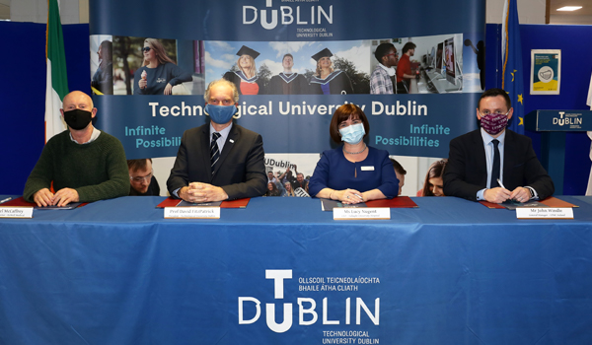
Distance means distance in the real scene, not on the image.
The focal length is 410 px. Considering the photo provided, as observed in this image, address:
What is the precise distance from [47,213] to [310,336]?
3.76 ft

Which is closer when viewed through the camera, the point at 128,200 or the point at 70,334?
the point at 70,334

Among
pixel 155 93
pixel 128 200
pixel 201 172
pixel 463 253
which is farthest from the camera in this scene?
pixel 155 93

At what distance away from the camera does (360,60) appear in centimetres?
362

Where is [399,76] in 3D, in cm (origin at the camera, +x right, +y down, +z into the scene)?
(90, -84, 357)

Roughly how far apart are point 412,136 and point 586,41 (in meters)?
2.13

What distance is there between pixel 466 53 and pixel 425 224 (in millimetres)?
2396

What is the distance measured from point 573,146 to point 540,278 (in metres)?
3.44

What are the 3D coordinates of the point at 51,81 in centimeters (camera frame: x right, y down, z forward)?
(-212, -79, 354)

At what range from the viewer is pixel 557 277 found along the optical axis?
4.85 ft

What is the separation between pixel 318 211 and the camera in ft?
5.46

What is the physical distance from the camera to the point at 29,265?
1514 mm

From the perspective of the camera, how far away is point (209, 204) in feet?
5.73

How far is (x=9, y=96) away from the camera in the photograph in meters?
3.97

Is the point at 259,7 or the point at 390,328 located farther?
the point at 259,7

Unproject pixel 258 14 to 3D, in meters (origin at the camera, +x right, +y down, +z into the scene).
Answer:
(-0.33, -1.39, 3.57)

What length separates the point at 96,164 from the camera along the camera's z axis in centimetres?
218

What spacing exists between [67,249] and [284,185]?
2.37 metres

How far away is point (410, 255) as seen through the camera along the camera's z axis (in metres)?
1.49

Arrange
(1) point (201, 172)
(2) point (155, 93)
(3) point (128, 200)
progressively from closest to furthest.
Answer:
(3) point (128, 200)
(1) point (201, 172)
(2) point (155, 93)

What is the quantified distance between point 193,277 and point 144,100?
2427 mm

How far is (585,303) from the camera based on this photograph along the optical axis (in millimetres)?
1479

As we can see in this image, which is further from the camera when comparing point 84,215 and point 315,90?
point 315,90
